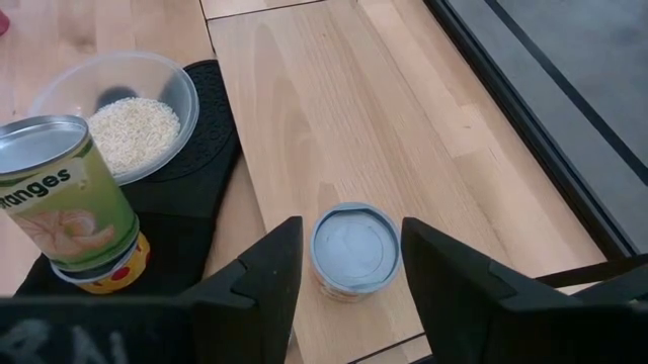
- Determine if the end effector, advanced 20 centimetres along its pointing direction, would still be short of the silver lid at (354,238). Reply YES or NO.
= NO.
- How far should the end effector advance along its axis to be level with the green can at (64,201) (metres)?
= 0.099
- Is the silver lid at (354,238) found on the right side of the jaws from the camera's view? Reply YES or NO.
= YES.
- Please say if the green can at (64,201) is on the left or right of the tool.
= left
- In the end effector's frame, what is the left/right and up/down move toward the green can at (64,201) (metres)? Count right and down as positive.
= (-0.180, 0.032)
